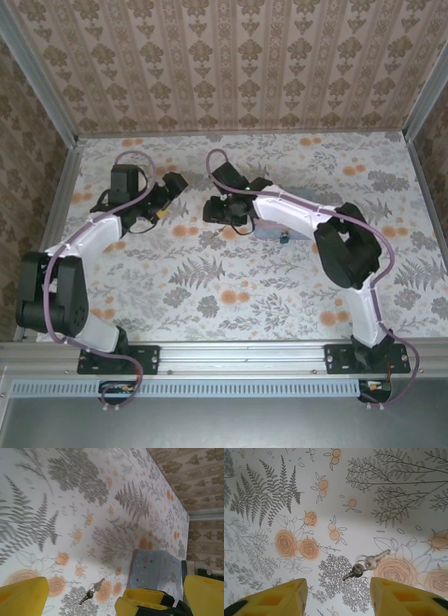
How much up-down offset separates the key at (91,592) from the TCP's approach line in the tool frame (cm)?
Answer: down: 13.1
Determine the left-right offset of the pale blue cartoon-printed tin at (157,570) from the fingertips. Measure in cm.
Answer: right: 9.2
Along the gripper's pointing direction, would the key at (91,592) lie beyond a 20 cm advance?
Answer: no
How much lateral travel brings the tool tip in line with the key at (91,592) (cm)?
Answer: left: 4.2
Tell me the distance between the camera and the pale blue cartoon-printed tin at (157,570). Measure in cm.
Answer: 28.8
